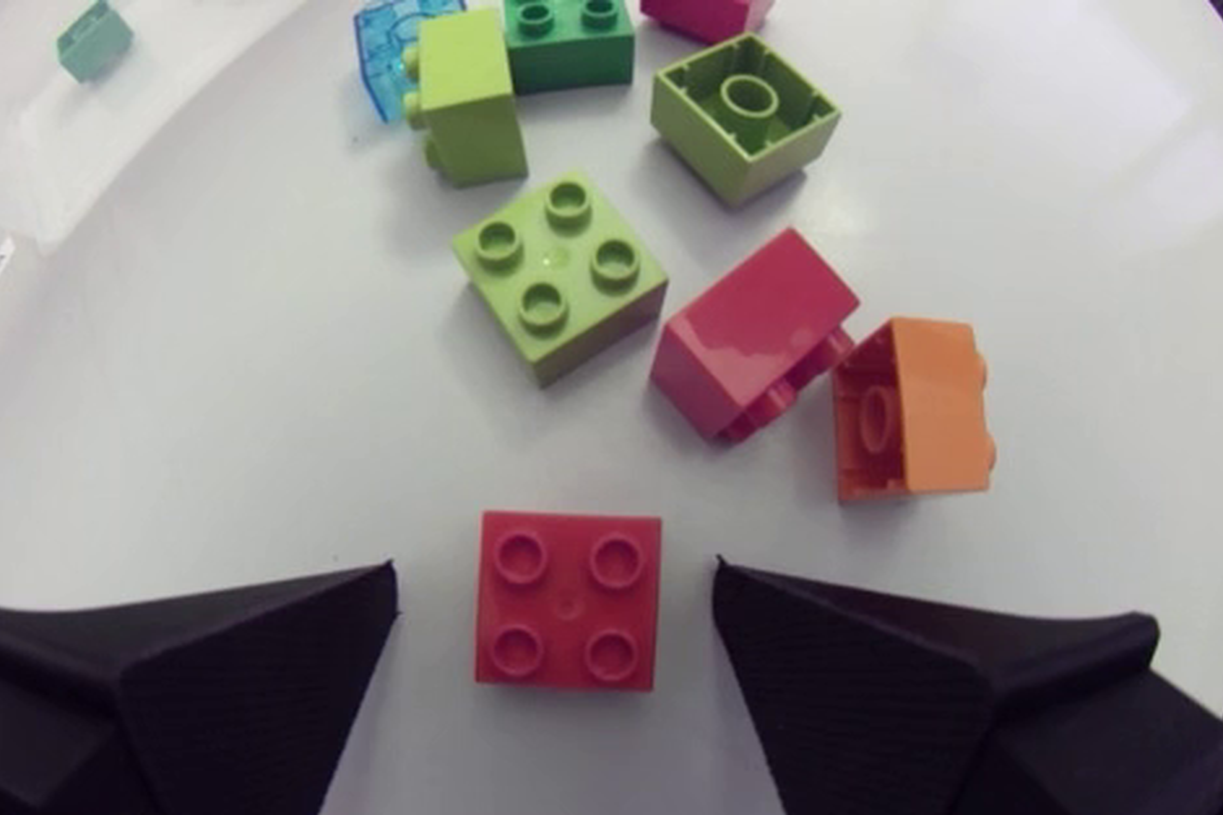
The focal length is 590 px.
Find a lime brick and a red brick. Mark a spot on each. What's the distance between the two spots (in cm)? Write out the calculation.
Lime brick: pixel (558, 261), depth ≈ 11.1 cm
Red brick: pixel (565, 600), depth ≈ 9.9 cm
Difference in the image plane ≈ 6.2 cm
Depth difference = 11.1 - 9.9 = 1.2 cm
Distance = √(difference in the image plane² + depth difference²) = √(6.2² + 1.2²) = 6.3 cm
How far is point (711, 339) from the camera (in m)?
0.093
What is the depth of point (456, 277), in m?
0.132
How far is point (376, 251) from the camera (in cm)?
13.5
